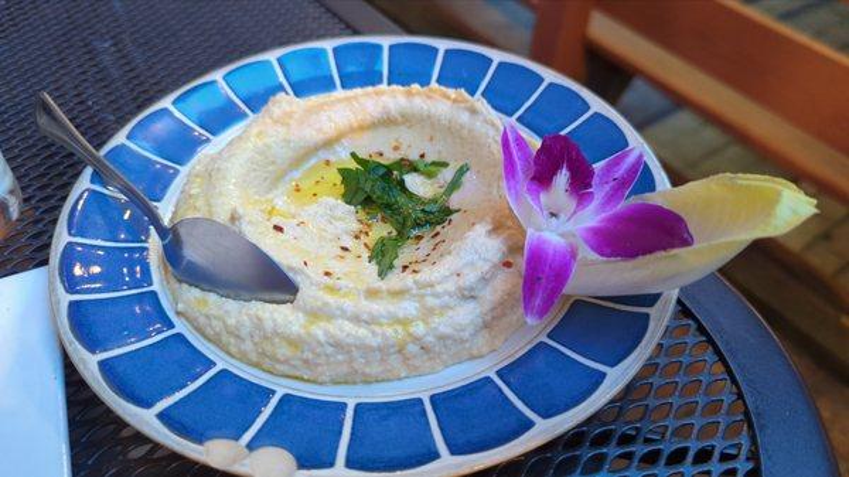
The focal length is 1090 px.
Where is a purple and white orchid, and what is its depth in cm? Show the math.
Location: (578, 213)
Edges: (504, 184), (689, 245)
Size in pixels = sqrt((689 - 504)^2 + (245 - 184)^2) = 195 px
Real size ≈ 6.7 cm
Depth = focal length * real size / size in pixels = 1090 * 6.7 / 195 = 37.5 cm
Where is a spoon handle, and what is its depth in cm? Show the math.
Location: (94, 159)
Edges: (36, 104), (170, 234)
Size in pixels = sqrt((170 - 36)^2 + (234 - 104)^2) = 187 px
Real size ≈ 6.7 cm
Depth = focal length * real size / size in pixels = 1090 * 6.7 / 187 = 39.1 cm
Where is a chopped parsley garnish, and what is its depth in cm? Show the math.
Location: (396, 201)
Edges: (343, 191), (456, 211)
Size in pixels = sqrt((456 - 343)^2 + (211 - 191)^2) = 115 px
Real size ≈ 4.4 cm
Depth = focal length * real size / size in pixels = 1090 * 4.4 / 115 = 41.7 cm
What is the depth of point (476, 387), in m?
0.35
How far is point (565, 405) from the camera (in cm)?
34.1
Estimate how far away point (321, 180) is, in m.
0.43
